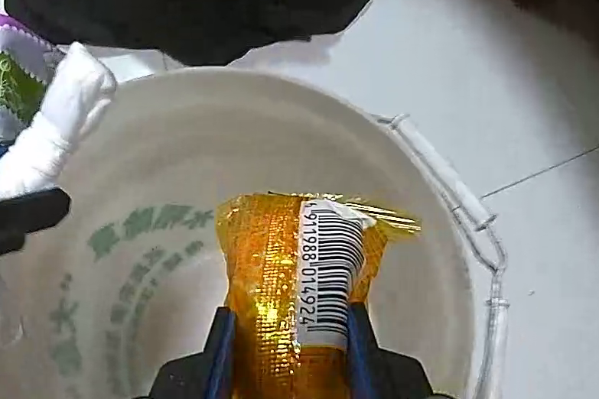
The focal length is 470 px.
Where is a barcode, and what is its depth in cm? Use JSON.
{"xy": [327, 254], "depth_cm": 12.8}
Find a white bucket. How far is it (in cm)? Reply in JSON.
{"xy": [170, 126], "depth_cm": 24.8}
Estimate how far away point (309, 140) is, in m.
0.237
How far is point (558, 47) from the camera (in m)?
0.912
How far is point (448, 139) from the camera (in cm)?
84.7
